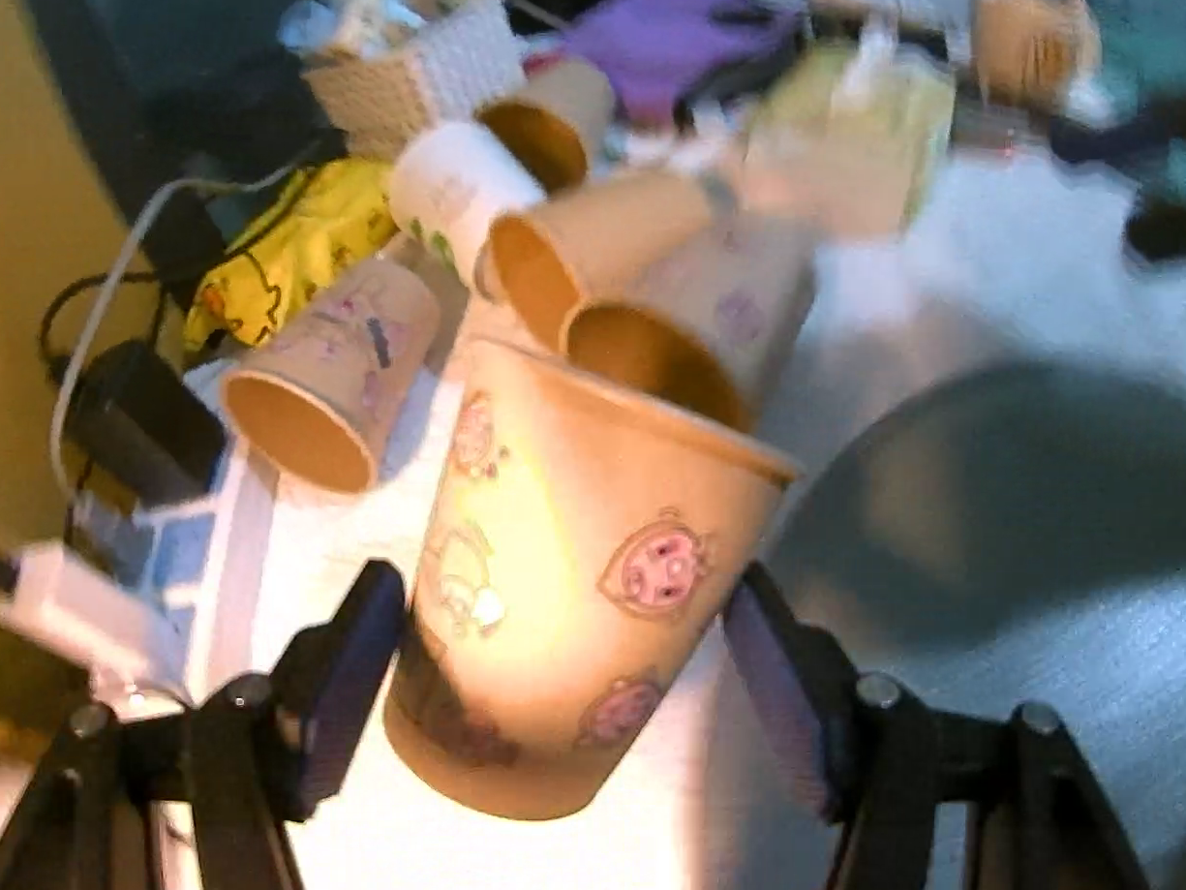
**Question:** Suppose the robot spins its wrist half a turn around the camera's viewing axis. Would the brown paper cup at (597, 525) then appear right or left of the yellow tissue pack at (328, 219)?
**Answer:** left

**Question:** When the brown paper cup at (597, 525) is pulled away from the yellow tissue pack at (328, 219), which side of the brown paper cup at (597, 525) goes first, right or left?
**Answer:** right

